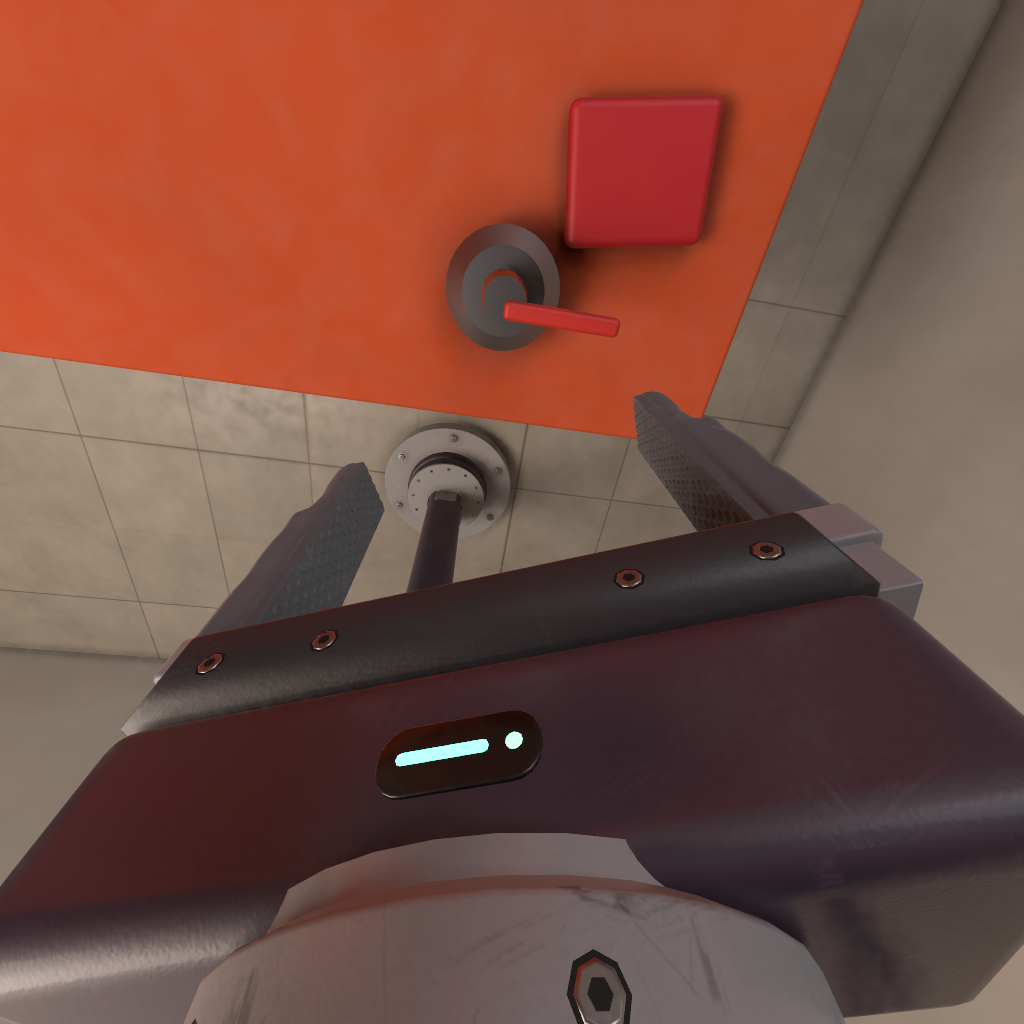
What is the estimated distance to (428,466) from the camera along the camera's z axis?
1.179m

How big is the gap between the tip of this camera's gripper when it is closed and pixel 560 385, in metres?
0.309

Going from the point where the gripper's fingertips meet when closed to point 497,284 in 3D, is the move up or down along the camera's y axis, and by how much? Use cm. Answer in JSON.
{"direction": "up", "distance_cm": 14.3}

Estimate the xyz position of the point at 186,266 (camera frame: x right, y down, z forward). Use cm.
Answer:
(-29.3, -22.1, 40.0)

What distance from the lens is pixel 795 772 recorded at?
0.133 ft

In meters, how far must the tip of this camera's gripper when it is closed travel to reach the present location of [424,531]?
0.884

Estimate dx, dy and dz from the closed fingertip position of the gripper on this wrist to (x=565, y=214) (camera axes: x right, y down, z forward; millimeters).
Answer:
(50, -232, 198)

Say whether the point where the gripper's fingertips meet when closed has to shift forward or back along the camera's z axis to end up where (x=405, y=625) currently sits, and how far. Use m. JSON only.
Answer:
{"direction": "back", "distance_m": 0.112}

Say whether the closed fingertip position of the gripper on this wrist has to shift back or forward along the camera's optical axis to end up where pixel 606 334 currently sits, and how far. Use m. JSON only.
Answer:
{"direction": "forward", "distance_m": 0.157}

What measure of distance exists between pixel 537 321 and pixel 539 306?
0.034ft

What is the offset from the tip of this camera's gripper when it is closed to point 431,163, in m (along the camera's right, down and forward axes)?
(-0.063, -0.266, 0.185)

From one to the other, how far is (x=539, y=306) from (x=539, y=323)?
0.012m

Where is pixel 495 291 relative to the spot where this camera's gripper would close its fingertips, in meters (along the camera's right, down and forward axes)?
(-0.008, -0.139, 0.142)

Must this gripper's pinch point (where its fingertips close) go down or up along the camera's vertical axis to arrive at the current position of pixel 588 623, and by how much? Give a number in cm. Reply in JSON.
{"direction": "down", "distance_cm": 3.9}

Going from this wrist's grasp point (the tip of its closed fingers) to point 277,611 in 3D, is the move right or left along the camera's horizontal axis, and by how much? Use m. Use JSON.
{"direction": "left", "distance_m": 0.053}

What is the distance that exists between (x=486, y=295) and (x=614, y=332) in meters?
0.101

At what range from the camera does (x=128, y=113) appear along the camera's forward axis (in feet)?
1.136

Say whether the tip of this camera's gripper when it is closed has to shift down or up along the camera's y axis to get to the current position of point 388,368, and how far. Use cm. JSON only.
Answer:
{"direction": "up", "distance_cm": 12.3}

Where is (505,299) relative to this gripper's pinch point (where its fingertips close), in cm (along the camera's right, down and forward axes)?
(-0.1, -13.4, 14.5)

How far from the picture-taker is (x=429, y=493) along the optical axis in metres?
1.216
